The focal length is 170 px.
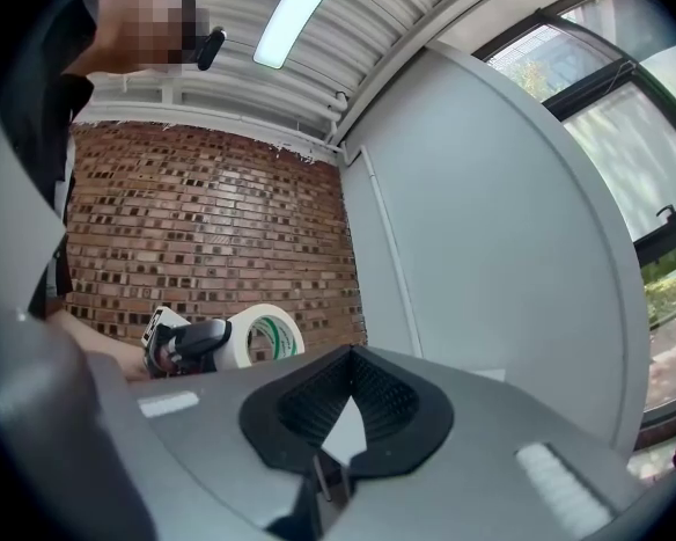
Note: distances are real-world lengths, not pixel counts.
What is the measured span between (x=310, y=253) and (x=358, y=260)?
355 millimetres

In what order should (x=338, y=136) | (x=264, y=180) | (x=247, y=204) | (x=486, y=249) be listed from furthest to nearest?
(x=338, y=136) → (x=264, y=180) → (x=247, y=204) → (x=486, y=249)

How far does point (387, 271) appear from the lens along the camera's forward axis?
101.6cm

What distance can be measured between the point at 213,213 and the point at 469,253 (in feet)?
4.317

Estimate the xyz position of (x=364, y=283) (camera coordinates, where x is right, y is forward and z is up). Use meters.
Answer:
(0.180, 1.202, -0.090)

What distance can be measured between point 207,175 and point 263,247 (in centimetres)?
61.1

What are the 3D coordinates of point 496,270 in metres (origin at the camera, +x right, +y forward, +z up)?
(0.603, 0.519, -0.007)

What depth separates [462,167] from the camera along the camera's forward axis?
0.610m

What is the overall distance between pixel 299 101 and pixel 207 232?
1.197 meters

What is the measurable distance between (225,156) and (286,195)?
0.528 metres

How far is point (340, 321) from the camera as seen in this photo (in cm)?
109.4

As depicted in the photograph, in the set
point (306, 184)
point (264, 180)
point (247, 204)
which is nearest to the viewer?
point (247, 204)

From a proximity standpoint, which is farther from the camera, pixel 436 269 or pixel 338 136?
pixel 338 136

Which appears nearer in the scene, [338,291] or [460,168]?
[460,168]

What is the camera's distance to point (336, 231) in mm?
1297

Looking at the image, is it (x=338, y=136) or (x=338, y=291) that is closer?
(x=338, y=291)

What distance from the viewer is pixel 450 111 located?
1.990ft

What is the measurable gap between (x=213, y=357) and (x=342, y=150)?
173.8 cm

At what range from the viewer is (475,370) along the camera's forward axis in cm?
55.3

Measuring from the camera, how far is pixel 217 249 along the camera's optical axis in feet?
2.754

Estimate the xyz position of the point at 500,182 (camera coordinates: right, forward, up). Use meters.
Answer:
(0.644, 0.477, 0.348)

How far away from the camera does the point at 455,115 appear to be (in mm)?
590

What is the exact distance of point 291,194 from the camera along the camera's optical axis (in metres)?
1.186
